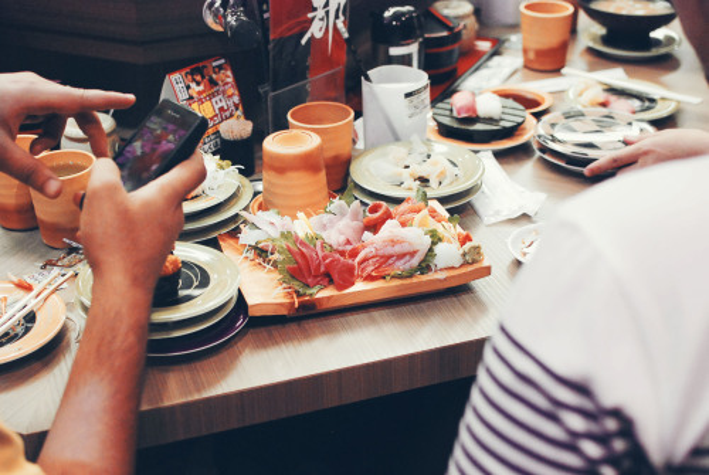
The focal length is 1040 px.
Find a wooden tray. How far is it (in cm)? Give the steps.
Position in the image: (329, 295)
Opposite edges: (241, 287), (491, 270)
Apparent span = sqrt((491 - 241)^2 + (287 - 270)^2) = 251 px
True span: about 23.7 cm
Depth = focal length * true span / apparent span = 1040 * 23.7 / 251 = 98.2 cm
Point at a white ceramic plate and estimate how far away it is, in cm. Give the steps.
Position in the image: (194, 284)
Opposite edges: (78, 297), (238, 277)
Apparent span = sqrt((238 - 78)^2 + (297 - 277)^2) = 161 px
True span: about 15.1 cm
Depth = focal length * true span / apparent span = 1040 * 15.1 / 161 = 97.5 cm
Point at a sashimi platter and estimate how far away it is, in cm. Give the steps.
Position in the image: (350, 254)
Opposite edges: (237, 263), (478, 246)
Apparent span = sqrt((478 - 237)^2 + (263 - 246)^2) = 242 px
True span: about 23.2 cm
Depth = focal length * true span / apparent span = 1040 * 23.2 / 242 = 99.7 cm
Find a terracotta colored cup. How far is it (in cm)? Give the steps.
Position in the image: (63, 206)
Opposite edges: (51, 246), (73, 151)
Apparent span = sqrt((73 - 51)^2 + (246 - 151)^2) = 98 px
True span: about 9.9 cm
Depth = focal length * true span / apparent span = 1040 * 9.9 / 98 = 105.1 cm
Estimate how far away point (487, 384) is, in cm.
62.8
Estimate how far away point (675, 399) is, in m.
0.59
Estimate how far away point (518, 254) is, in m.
1.05
